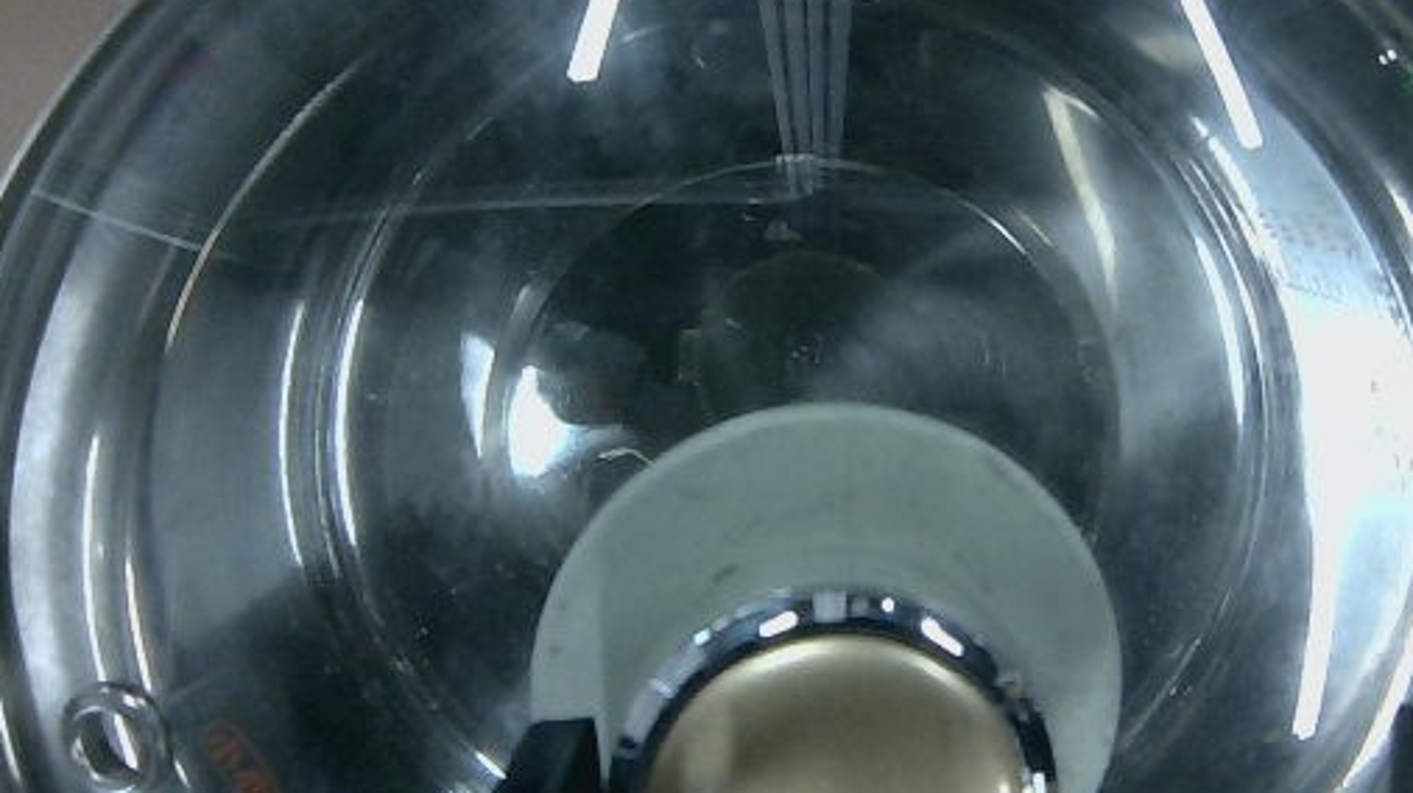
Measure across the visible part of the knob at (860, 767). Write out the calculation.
Real size ≈ 4.3 cm
Edge pixels: (615, 767), (1048, 767)
Apparent size = 1048 - 615 = 433 px
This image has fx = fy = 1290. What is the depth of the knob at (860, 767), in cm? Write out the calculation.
Distance from the camera = focal length · real size / apparent size = 1290 · 4.3 / 433 = 12.8 cm
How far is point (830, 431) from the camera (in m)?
0.150
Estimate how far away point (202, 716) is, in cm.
19.8
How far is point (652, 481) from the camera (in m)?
0.152
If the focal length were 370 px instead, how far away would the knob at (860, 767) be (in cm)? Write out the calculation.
Distance from the camera = focal length · real size / apparent size = 370 · 4.3 / 433 = 3.7 cm
